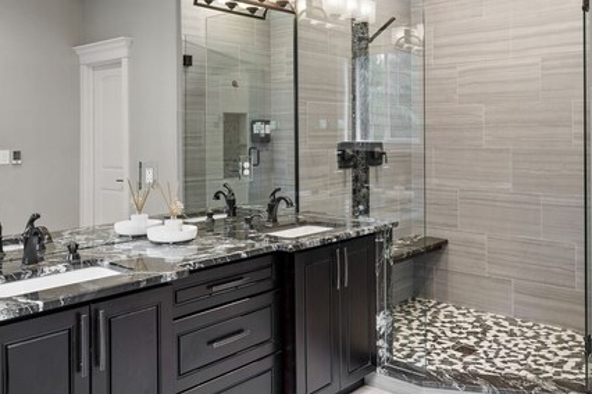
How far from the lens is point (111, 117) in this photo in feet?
8.71

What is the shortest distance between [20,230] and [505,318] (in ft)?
11.0

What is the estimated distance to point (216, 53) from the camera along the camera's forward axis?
10.9ft

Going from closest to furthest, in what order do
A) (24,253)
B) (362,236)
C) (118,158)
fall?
(24,253)
(118,158)
(362,236)

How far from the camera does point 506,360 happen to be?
3537 millimetres

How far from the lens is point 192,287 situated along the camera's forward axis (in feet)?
7.78

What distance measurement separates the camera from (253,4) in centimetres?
350

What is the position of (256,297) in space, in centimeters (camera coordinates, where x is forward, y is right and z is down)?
(268, -18, 46)

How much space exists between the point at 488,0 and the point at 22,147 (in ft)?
11.1

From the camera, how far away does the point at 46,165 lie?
247cm

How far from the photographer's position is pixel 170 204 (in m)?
2.99

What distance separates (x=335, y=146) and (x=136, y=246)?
1.64 m

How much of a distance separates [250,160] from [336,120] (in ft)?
2.13

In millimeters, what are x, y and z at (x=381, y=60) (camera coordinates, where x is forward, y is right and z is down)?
(3659, 548, -879)

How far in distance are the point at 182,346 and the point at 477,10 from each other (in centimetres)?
332

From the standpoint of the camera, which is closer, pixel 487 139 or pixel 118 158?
pixel 118 158

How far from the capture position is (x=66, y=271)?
2.33 metres

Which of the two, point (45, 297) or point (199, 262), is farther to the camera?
point (199, 262)

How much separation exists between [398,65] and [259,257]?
5.37 ft

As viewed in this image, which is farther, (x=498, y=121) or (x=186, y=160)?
(x=498, y=121)

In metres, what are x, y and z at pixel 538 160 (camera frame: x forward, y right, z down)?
(4.05, 1.70, -0.26)

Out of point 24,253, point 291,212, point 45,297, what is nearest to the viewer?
point 45,297

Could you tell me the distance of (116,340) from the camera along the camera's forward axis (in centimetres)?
207
